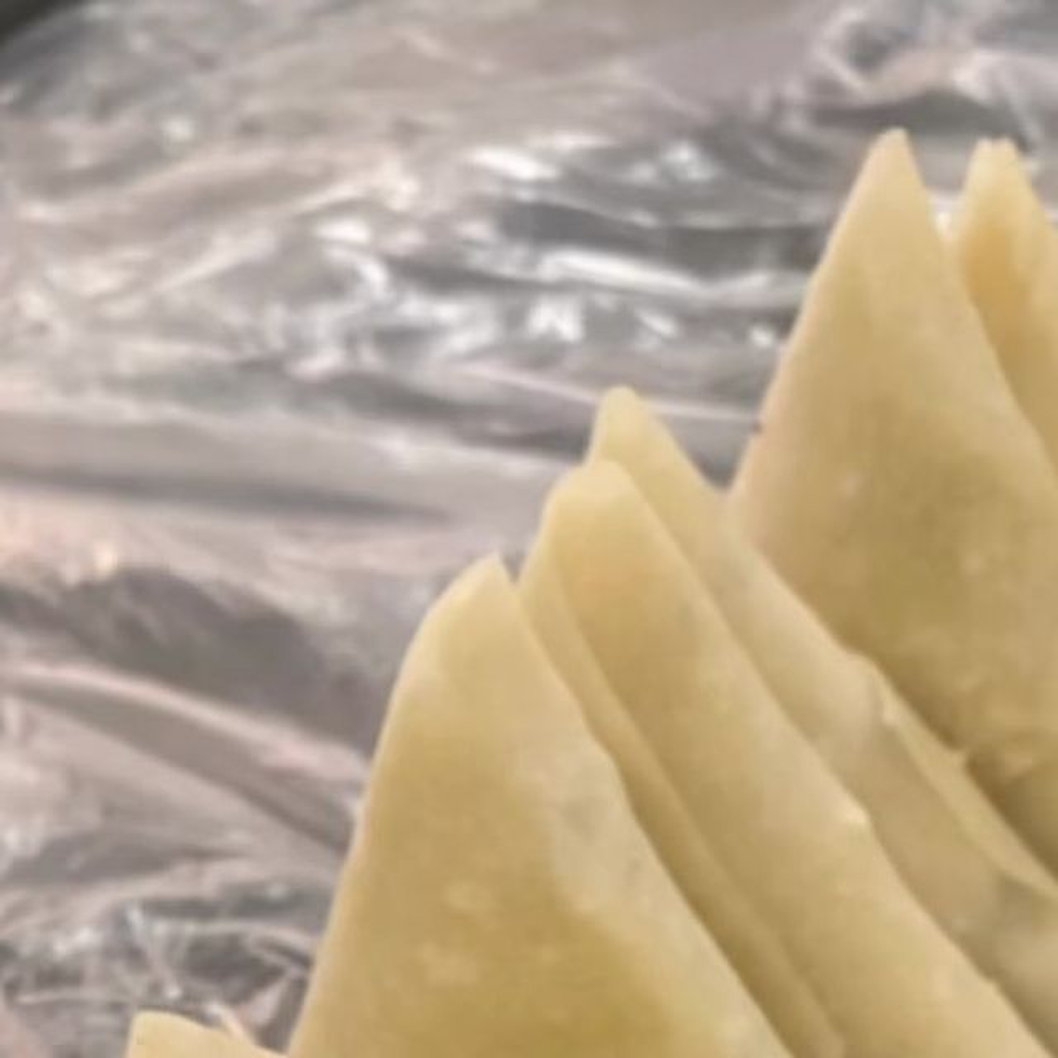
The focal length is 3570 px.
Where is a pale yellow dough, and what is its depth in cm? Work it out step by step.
Position in the image: (509, 875)
Edges: (420, 632), (579, 1053)
Span in the image = √((579 − 420)² + (1053 − 632)²) = 450 px
Physical span ≈ 4.5 cm
Depth = focal length × physical span / span in the image = 3570 × 4.5 / 450 = 35.7 cm
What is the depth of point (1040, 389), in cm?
43.6
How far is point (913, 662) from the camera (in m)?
0.427
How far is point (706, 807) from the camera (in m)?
0.381
